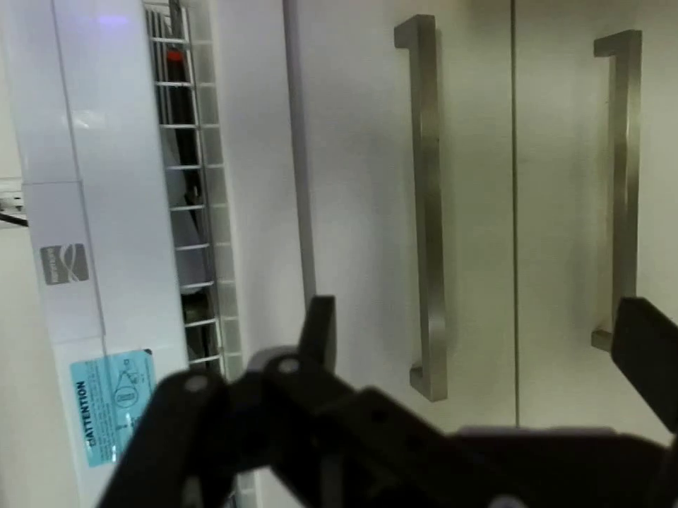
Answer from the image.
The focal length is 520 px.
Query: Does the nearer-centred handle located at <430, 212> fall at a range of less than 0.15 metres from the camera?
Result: no
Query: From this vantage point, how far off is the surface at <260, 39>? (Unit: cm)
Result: Close to 27.9 centimetres.
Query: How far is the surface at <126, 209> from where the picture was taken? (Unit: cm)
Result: Approximately 43.9 centimetres.
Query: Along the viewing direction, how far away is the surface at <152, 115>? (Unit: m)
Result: It's about 0.443 metres away.
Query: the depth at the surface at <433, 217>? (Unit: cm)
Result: I'd say 31.0 centimetres.
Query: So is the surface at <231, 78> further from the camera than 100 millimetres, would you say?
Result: yes
